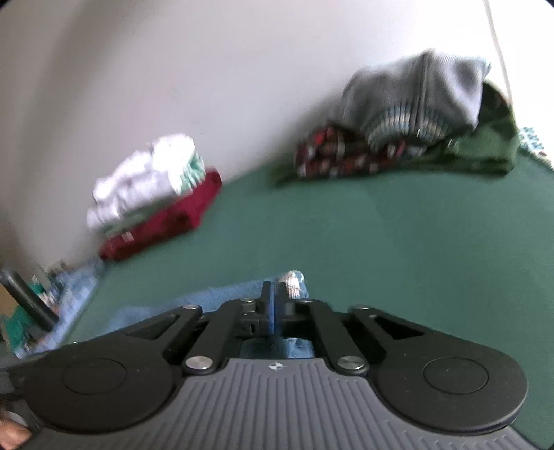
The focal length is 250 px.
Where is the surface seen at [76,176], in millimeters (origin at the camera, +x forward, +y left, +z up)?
(588, 601, 140)

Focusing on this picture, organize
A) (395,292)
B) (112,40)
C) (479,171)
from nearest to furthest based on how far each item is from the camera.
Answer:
(395,292)
(479,171)
(112,40)

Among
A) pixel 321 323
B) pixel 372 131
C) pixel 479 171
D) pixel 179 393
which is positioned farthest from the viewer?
pixel 372 131

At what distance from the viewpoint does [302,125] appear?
470 mm

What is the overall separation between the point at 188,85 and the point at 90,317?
0.488m

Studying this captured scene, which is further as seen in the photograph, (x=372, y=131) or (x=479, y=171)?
(x=372, y=131)

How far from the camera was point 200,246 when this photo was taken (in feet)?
1.201

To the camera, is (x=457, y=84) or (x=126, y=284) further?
(x=126, y=284)

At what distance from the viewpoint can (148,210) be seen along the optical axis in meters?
0.411

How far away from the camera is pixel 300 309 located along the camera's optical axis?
94 mm

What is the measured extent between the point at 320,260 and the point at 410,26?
0.457 metres

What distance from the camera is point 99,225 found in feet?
1.360

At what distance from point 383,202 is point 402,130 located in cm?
9.9

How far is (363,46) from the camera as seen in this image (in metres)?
0.359

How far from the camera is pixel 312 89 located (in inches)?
16.72

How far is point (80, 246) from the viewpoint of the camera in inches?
29.89

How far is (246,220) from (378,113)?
0.777 feet

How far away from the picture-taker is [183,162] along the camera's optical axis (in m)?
0.407

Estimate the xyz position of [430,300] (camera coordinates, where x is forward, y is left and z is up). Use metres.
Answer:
(0.148, -0.110, -0.055)

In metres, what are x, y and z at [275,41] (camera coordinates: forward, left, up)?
(0.378, -0.003, 0.330)

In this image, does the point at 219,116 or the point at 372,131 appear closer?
the point at 372,131

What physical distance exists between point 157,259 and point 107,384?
39.5 cm

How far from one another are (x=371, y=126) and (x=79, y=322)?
600 mm
